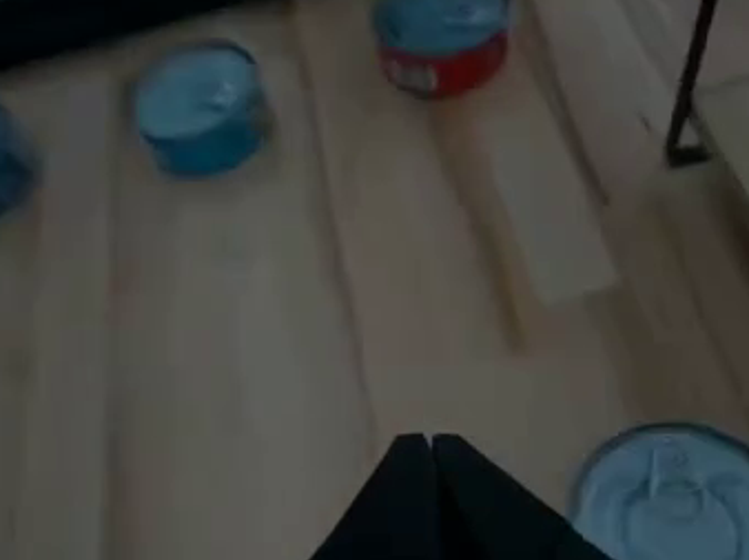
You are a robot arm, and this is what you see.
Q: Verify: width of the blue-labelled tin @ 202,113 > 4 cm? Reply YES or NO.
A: YES
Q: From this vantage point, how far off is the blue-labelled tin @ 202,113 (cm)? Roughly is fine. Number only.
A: 43
